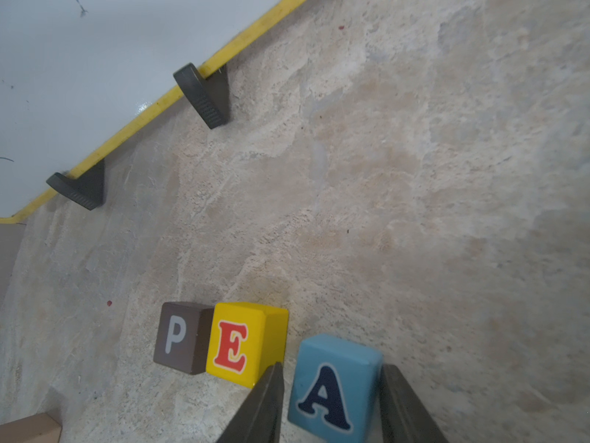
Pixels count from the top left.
To keep a tool well away from the cube near [185, 319], on which side of the block near [335, 383] should it wait, left or right in the image?
Answer: right
Which direction, left or right as seen by the camera, moves the block near [335, 383] horizontally farther from the cube near [185, 319]?
Answer: right
